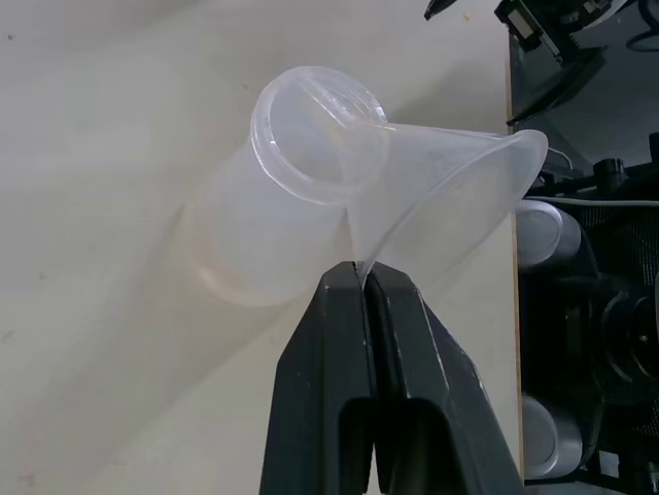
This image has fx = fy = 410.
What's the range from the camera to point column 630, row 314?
It's roughly 16.8 inches from the lens.
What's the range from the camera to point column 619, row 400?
It's roughly 17.4 inches from the lens.
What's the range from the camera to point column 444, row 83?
It's roughly 13.0 inches from the lens.
